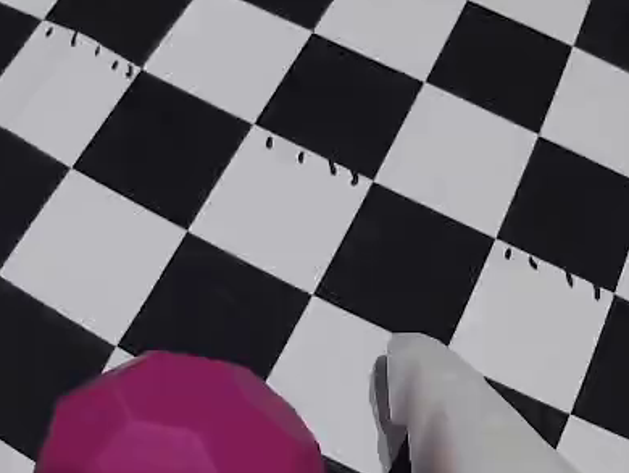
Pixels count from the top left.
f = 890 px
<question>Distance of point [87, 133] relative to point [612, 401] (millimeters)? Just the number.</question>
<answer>87</answer>
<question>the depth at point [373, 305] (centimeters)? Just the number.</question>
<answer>12.3</answer>
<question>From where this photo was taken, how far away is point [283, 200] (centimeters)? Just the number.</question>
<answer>12.9</answer>
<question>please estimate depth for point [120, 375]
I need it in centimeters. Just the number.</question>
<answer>9.0</answer>
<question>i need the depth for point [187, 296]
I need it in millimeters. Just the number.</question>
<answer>122</answer>
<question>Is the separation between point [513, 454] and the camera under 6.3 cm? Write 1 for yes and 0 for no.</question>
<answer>0</answer>
